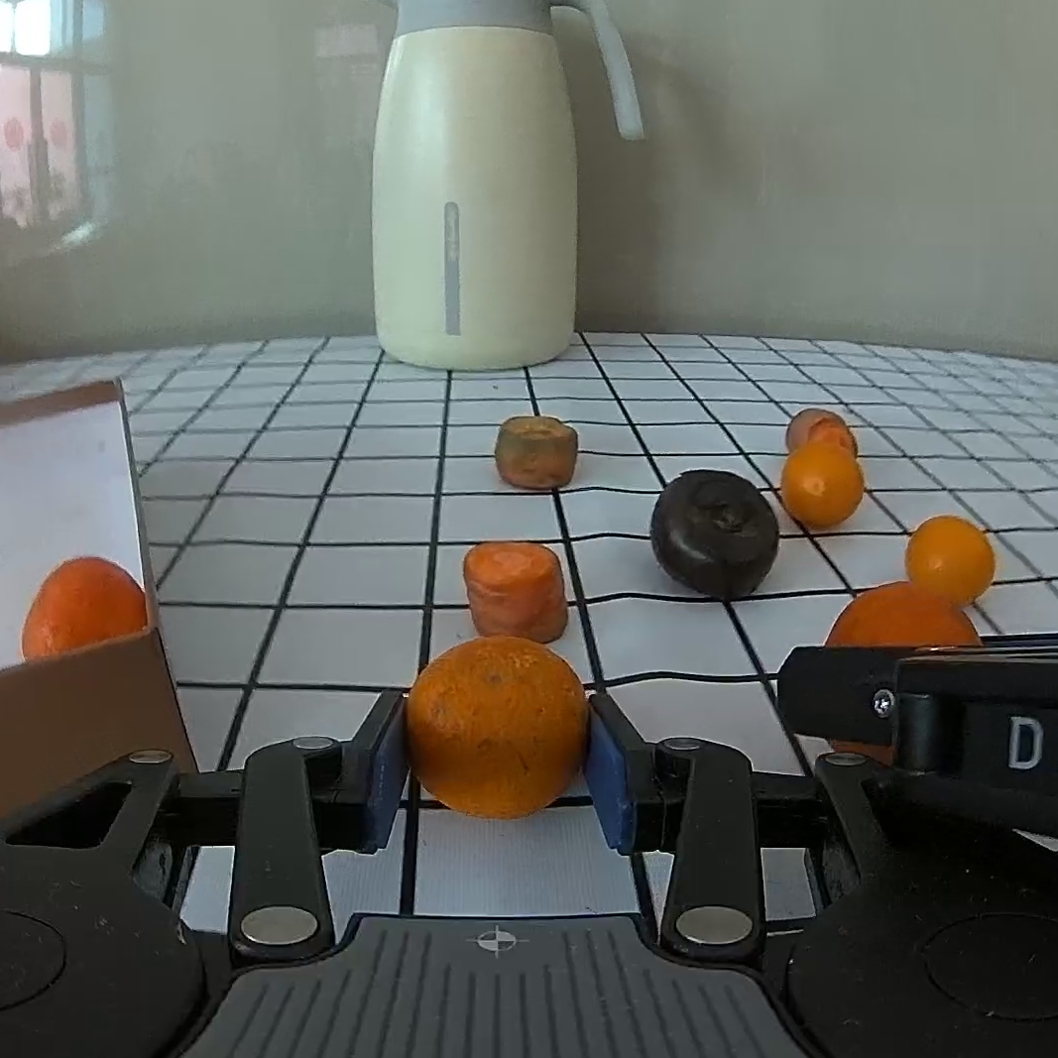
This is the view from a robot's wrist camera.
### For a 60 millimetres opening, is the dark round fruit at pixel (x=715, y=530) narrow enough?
Yep

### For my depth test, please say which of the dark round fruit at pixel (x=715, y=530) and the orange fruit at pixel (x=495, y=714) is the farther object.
dark round fruit

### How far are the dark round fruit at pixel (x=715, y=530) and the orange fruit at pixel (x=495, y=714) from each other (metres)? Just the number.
0.121

